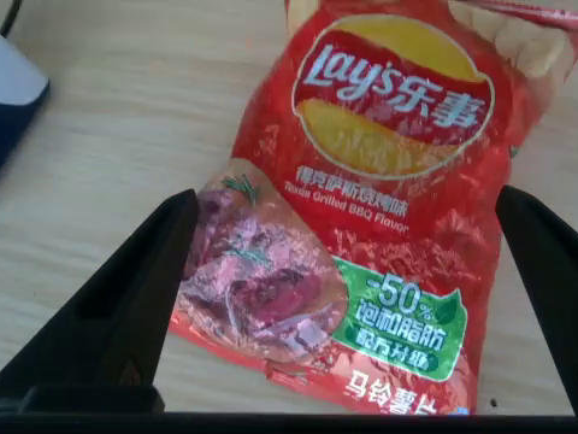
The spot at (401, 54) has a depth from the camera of 0.166 m.
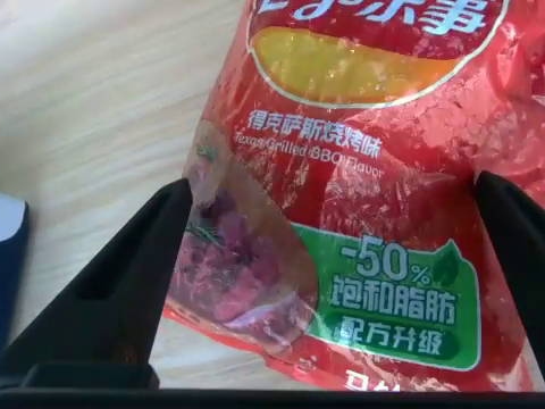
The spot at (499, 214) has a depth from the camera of 0.100 m.
